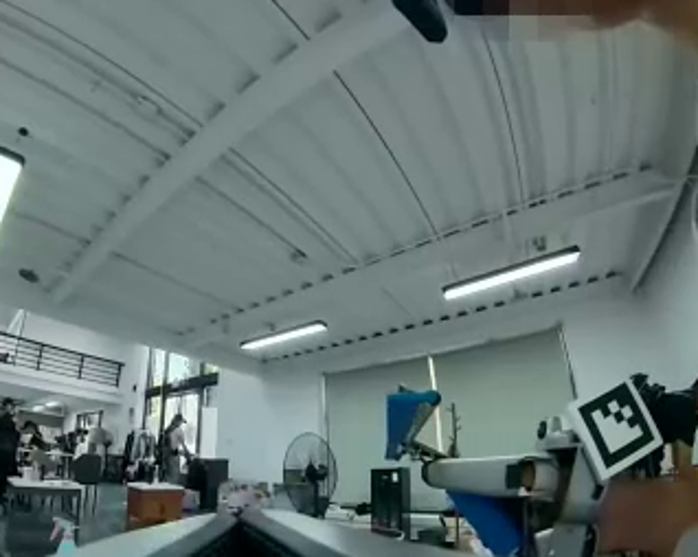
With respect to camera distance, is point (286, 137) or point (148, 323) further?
point (148, 323)

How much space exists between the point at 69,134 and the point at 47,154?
25.3 cm

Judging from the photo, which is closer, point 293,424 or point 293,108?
point 293,108

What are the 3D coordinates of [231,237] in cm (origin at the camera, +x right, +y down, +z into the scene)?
(-93.5, -36.2, 264.9)

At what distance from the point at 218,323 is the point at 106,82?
3.142m

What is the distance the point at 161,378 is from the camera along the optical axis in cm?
513.9

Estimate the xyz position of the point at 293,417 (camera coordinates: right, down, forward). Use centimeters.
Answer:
(-78.5, 216.4, 486.2)

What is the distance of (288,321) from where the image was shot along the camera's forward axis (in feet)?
14.009

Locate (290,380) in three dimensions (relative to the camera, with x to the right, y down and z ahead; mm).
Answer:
(-877, 1629, 5139)

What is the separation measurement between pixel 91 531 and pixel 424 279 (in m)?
4.624

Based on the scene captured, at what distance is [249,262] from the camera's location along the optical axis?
2.982 m

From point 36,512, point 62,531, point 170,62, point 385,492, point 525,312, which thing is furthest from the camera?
point 525,312

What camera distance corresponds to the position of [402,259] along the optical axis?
3143mm

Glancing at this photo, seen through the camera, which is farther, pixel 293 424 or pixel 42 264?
pixel 293 424

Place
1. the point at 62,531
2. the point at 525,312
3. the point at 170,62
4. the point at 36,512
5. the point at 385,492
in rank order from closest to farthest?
the point at 62,531, the point at 170,62, the point at 36,512, the point at 385,492, the point at 525,312

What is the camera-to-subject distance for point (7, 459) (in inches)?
82.05

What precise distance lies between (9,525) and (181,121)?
382.6 cm

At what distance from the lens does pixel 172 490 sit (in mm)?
2977

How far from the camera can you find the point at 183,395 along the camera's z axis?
5.027 m

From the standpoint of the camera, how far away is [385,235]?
294.1 centimetres

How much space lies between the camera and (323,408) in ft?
16.050

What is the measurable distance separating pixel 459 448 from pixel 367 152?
3857mm

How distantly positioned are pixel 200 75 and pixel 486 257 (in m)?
2.813
